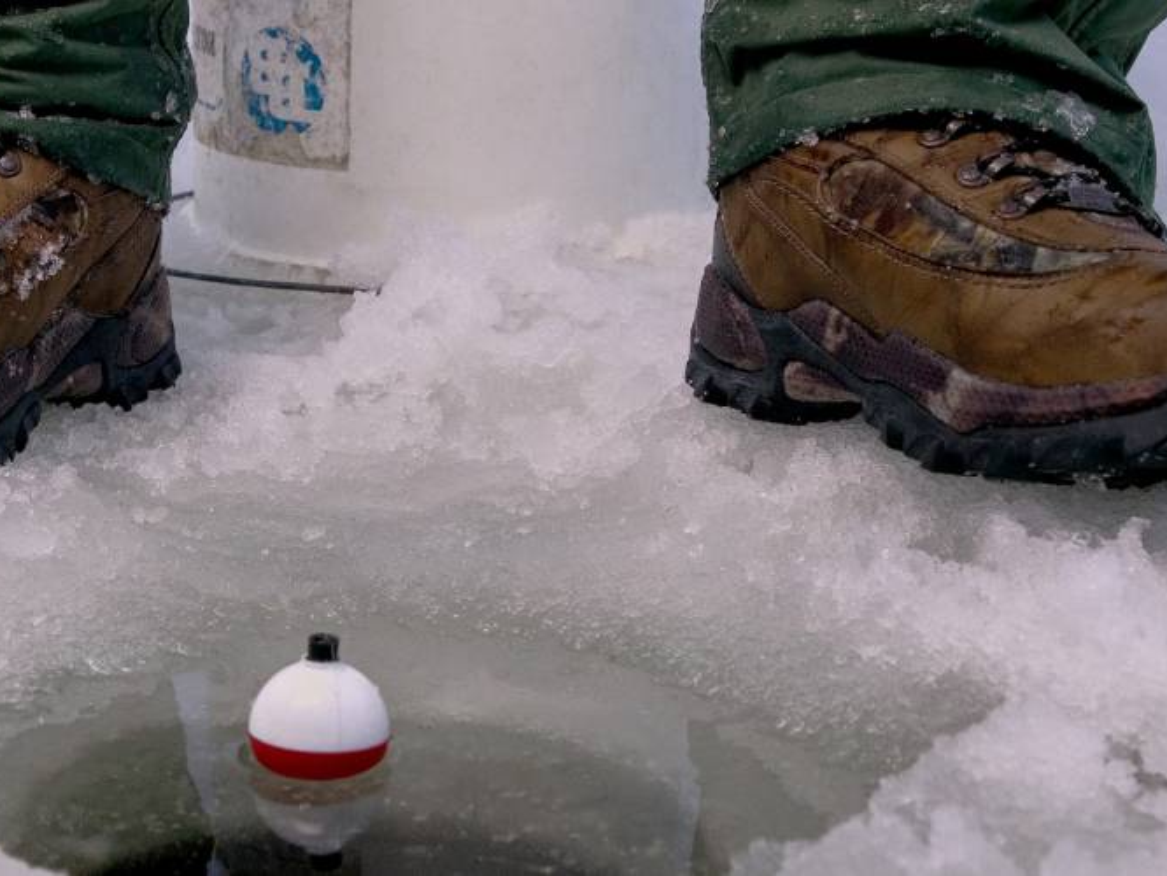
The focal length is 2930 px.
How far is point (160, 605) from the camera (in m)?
1.056
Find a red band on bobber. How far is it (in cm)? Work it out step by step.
Position in the image: (318, 762)
Endpoints: (253, 757), (382, 761)
Size in the image = sqrt((382 - 253)**2 + (761 - 757)**2) = 129 px
True size ~ 4.1 cm
Depth = focal length * true size / size in the image = 2930 * 4.1 / 129 = 93.1 cm
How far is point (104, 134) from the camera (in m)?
1.258
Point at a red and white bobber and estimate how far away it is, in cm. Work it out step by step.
Position in the image: (319, 720)
Endpoints: (251, 731), (388, 712)
Size in the image = sqrt((388 - 251)**2 + (731 - 712)**2) = 138 px
True size ~ 4.3 cm
Depth = focal length * true size / size in the image = 2930 * 4.3 / 138 = 91.3 cm
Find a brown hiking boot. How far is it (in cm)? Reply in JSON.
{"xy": [1011, 323], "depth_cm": 111.3}
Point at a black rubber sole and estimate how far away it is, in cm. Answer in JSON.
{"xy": [1111, 451], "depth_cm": 107.8}
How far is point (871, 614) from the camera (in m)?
1.038
